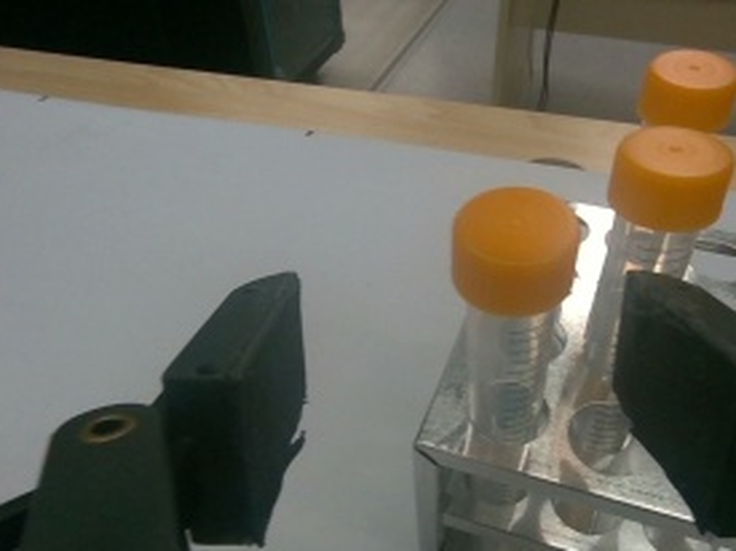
Query: If you faced the camera, which of your ears, right or left, would be nearer to the orange screw cap at pixel x=673, y=164? Return JSON.
Result: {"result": "left"}
Query: If a strip of tape covers one side edge of the picture far enough to hide the orange screw cap at pixel x=673, y=164 but not the orange-capped tube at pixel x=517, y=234, which edge is it on: left or right? Return JSON.
Result: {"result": "right"}
